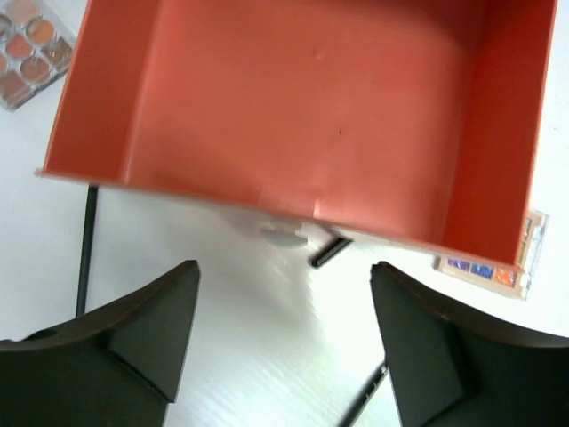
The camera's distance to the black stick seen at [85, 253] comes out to 243 mm.
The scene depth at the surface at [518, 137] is 146 mm.
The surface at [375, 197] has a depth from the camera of 190 mm.
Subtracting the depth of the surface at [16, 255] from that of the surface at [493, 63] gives -66 mm.
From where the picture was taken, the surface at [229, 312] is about 248 mm away.
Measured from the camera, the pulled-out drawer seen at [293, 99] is 190 mm away.
